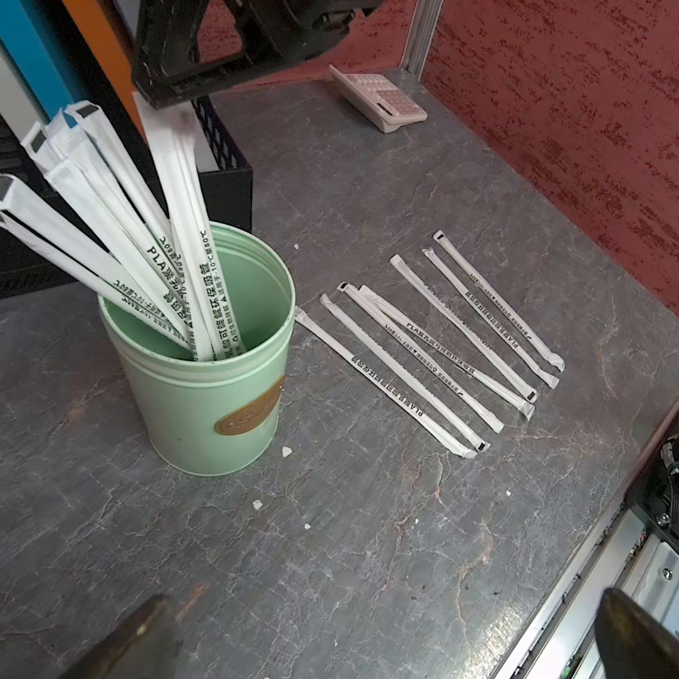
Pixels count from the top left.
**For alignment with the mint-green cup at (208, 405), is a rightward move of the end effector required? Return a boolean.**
False

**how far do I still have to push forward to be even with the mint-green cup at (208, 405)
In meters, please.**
Around 0.154 m.

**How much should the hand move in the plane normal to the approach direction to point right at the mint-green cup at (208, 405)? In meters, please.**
Left by 0.105 m, down by 0.042 m.

